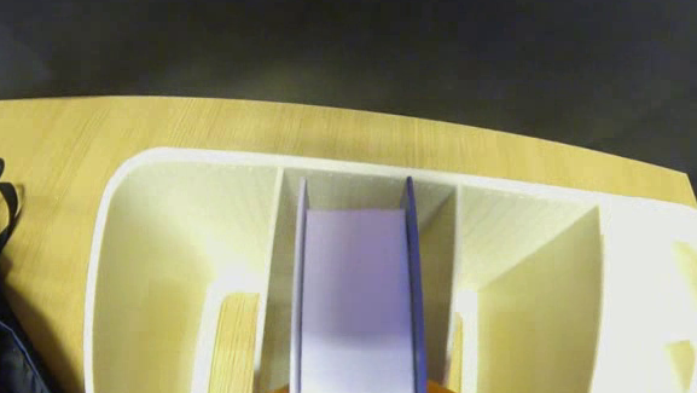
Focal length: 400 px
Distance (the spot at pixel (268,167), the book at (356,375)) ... 10.1 cm
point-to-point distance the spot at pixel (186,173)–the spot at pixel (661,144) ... 46.7 cm
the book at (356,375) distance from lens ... 11.0 cm
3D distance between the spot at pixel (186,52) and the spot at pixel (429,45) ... 21.9 cm
